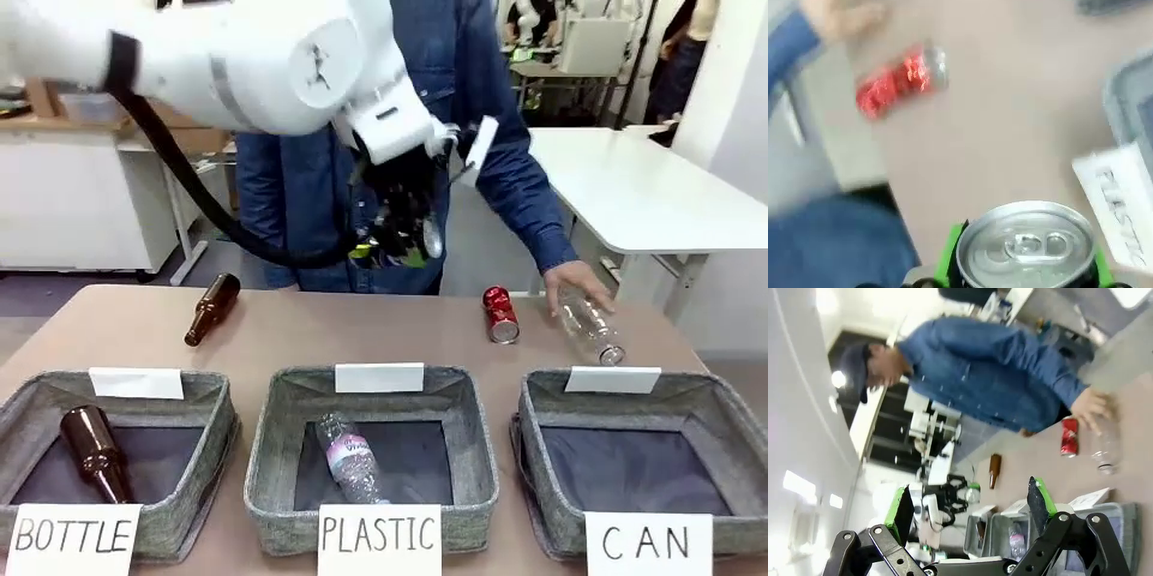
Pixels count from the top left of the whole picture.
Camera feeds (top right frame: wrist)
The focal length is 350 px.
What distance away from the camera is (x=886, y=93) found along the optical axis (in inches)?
17.95

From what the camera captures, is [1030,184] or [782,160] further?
[782,160]

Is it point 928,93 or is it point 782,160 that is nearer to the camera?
point 928,93

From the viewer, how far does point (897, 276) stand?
0.51 m

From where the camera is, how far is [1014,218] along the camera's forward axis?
0.14 meters

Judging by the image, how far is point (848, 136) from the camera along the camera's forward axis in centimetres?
171.5

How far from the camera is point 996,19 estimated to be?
415mm

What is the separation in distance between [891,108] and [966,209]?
181 millimetres

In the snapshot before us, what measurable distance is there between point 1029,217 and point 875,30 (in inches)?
17.67

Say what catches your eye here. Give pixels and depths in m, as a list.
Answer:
- red can (900, 81): 0.441 m

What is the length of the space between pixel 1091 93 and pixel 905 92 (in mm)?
227

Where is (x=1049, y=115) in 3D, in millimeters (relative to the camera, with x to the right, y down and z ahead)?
(102, -34, 399)

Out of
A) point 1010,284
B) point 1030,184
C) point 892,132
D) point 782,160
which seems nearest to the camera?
point 1010,284

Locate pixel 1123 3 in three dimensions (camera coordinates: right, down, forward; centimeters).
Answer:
(17.1, -15.4, 33.2)

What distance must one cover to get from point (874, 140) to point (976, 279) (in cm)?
43.4

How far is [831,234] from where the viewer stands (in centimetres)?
50.4

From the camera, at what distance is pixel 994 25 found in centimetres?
41.7

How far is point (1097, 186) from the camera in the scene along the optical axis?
0.33 m
